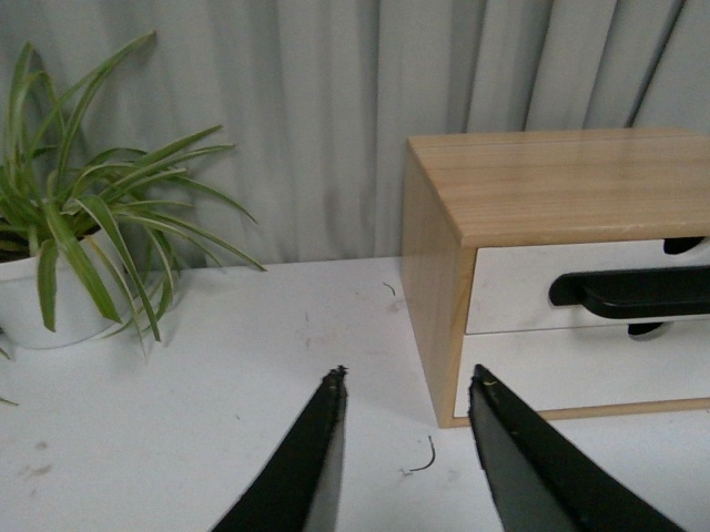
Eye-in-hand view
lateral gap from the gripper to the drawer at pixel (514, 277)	right by 10.8cm
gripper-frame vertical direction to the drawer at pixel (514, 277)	down
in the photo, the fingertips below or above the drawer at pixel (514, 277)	below
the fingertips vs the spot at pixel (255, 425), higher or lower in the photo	higher
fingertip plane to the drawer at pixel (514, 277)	20.1cm
